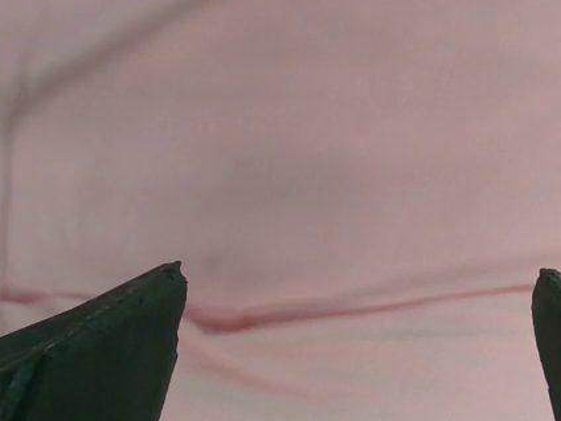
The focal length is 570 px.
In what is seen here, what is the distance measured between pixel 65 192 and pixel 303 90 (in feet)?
0.30

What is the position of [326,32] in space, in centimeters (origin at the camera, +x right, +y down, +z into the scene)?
(1.7, -6.7, 21.1)

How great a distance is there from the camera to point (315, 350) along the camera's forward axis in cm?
26.7

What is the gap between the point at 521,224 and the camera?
0.869 ft

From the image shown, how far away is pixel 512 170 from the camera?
25.1cm

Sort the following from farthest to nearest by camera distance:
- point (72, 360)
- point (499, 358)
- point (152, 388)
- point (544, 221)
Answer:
point (499, 358) → point (544, 221) → point (152, 388) → point (72, 360)

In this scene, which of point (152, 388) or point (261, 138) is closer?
point (152, 388)

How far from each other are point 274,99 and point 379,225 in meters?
0.07

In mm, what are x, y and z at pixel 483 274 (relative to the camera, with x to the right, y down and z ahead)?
(101, 32, 271)

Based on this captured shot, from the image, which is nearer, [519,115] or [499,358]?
[519,115]

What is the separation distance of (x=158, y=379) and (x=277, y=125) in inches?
4.46

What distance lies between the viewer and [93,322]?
110 millimetres

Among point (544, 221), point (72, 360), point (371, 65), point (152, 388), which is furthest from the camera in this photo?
point (544, 221)

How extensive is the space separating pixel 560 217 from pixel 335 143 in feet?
0.42

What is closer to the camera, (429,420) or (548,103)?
(548,103)

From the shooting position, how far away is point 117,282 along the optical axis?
0.769 feet

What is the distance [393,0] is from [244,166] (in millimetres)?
86

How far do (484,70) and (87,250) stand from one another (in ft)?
0.57

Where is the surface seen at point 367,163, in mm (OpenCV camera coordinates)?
(36, -20, 235)

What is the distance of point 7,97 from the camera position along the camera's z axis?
0.661 ft

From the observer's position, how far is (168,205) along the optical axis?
22.6 centimetres

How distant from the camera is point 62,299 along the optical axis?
0.23 metres

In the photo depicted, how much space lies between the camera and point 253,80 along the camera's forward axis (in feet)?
0.70
